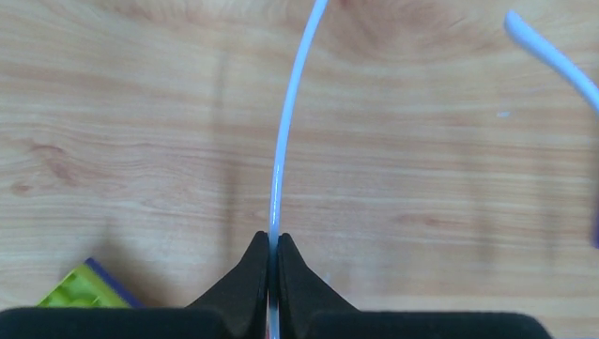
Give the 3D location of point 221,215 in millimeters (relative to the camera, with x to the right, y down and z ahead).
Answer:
(-39, 23, 199)

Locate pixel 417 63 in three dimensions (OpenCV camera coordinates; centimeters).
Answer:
(5.8, -5.3, 20.9)

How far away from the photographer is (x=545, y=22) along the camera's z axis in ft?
0.717

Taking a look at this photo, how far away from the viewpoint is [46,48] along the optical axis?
0.179 metres

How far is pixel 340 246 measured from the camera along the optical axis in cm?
21.1

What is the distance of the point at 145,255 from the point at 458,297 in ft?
0.554

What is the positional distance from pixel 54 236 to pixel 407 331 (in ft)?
0.656

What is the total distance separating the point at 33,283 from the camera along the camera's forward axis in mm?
186

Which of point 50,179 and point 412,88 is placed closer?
point 50,179

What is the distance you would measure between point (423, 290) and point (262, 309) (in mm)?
163

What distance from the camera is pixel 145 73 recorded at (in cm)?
18.7

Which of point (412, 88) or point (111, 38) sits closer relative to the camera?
point (111, 38)

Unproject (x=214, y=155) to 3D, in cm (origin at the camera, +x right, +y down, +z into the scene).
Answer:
(-4.2, -0.7, 19.6)

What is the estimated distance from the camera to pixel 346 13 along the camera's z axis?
0.201 m

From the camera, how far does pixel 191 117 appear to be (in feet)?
0.633

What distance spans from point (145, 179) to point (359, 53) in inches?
4.76

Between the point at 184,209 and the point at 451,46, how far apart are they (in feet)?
0.513

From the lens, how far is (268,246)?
12.6 cm

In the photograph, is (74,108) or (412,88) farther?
(412,88)

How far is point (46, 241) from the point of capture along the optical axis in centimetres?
18.5

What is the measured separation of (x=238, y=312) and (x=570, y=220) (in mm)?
224
